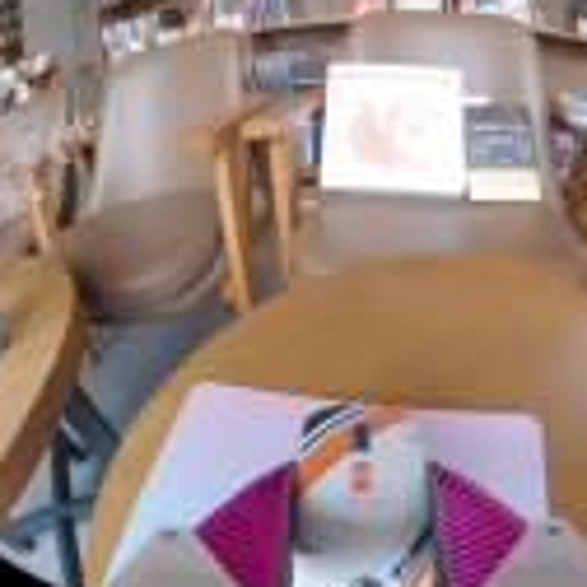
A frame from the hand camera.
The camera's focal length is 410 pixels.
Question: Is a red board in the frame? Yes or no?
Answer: no

Question: Can you tell how far the round wooden table at (542, 351) is from the camera? Answer in a sentence.
Answer: It's 0.290m away.

Question: Does the white mouse at (361, 519) sit beyond the 0.2m mark from the camera? Yes or no?
Answer: no

Question: What is the depth value of the framed board at (393, 128)? Tell me briefly.
Answer: Looks like 0.776m.

